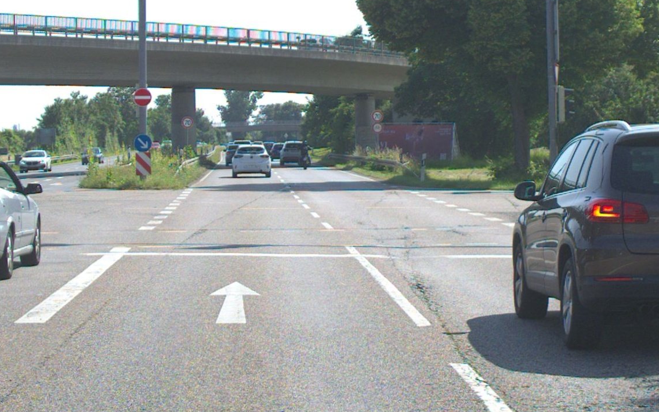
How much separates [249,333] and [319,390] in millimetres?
3615

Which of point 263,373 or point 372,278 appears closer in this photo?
point 263,373

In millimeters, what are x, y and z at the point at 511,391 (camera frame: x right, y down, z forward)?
(1110, 1123, 12192)

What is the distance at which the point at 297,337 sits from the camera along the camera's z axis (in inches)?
608

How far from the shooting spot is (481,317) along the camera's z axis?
17419 mm

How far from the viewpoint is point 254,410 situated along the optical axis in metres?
11.2

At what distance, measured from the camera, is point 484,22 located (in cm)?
7578

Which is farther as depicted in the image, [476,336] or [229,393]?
[476,336]

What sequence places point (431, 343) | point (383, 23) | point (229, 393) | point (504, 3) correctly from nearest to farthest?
point (229, 393), point (431, 343), point (504, 3), point (383, 23)

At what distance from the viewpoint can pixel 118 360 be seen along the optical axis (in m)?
13.8

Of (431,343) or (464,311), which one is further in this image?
(464,311)

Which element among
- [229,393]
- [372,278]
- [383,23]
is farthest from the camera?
[383,23]

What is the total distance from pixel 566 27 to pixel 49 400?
55055 mm

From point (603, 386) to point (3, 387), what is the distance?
3815 mm

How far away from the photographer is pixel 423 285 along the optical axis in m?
21.4

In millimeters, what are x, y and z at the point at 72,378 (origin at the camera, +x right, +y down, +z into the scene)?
(-1645, 1096, 12681)

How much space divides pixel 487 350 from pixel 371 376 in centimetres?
190

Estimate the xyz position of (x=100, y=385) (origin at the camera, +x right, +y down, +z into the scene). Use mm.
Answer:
(-1431, 1115, 12393)

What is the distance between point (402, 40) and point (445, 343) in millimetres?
65383

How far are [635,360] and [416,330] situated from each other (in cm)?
239

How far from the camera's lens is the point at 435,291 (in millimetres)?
20615

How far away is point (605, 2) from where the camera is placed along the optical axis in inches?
2860

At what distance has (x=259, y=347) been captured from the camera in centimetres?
1469
